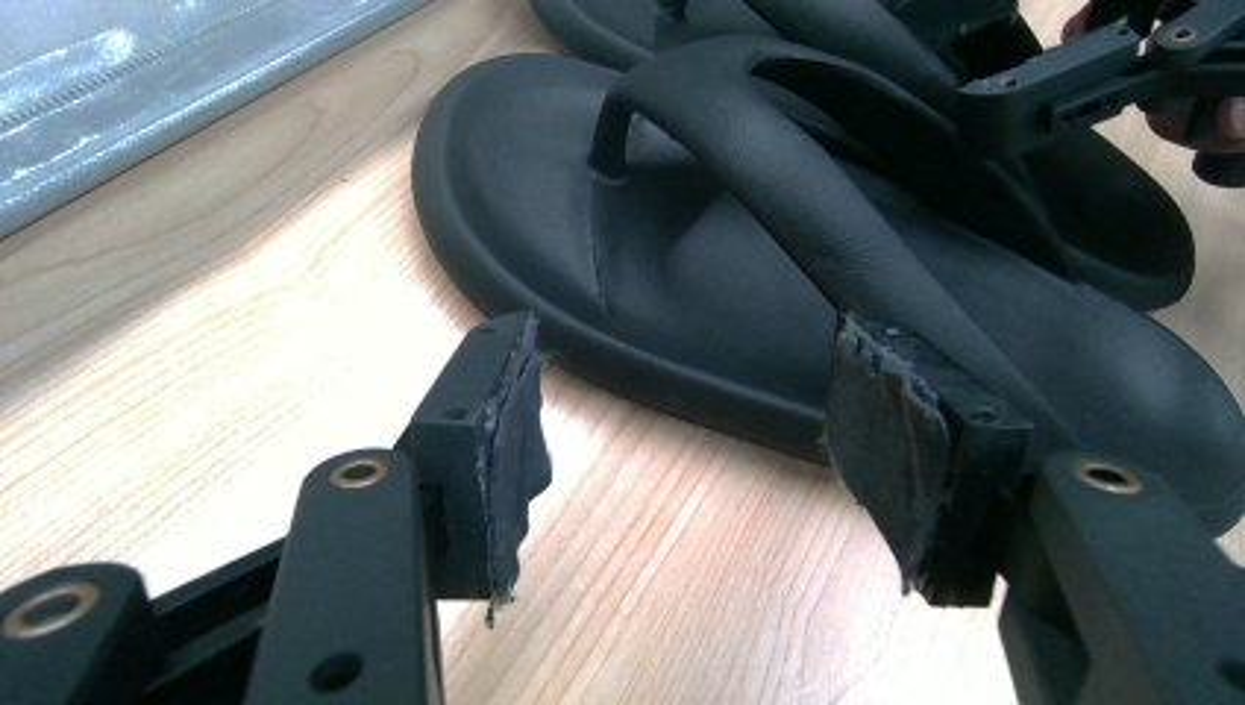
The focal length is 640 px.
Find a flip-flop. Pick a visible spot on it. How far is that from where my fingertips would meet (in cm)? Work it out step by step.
Where the fingertips would meet: pixel (679, 364), depth ≈ 11.2 cm
Flip-flop: pixel (588, 227), depth ≈ 18.7 cm
Ahead = object depth - fingertip depth = 18.7 - 11.2 = 7.5 cm
Right of the fingertips ≈ -2.0 cm
Down from the fingertips ≈ -3.9 cm
Total distance = √(ahead² + right² + down²) = √(7.5² + (-2.0)² + (-3.9)²) = 8.7 cm
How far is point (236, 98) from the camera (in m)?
0.195
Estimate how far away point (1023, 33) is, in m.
0.217
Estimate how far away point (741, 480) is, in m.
0.184
